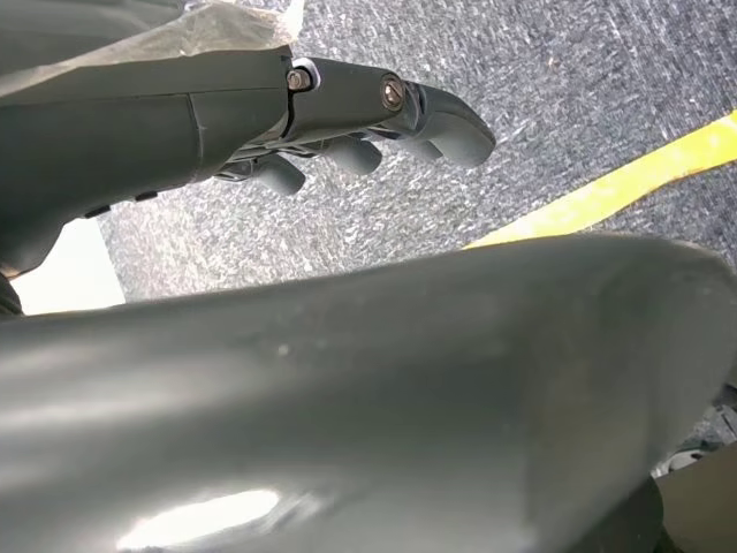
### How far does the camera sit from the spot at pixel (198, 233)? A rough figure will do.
Looks like 128 centimeters.

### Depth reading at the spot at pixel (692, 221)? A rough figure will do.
Maybe 61 centimeters.

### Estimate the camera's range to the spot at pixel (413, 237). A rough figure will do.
That's 87 centimeters.

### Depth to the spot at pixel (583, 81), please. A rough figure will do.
The camera is 65 centimeters from the spot at pixel (583, 81).

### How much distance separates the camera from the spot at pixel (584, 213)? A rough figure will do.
Around 68 centimeters.

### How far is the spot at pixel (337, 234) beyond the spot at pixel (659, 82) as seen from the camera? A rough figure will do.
The spot at pixel (337, 234) is 38 centimeters farther back.

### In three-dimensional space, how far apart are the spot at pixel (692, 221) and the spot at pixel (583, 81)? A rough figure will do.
About 22 centimeters apart.

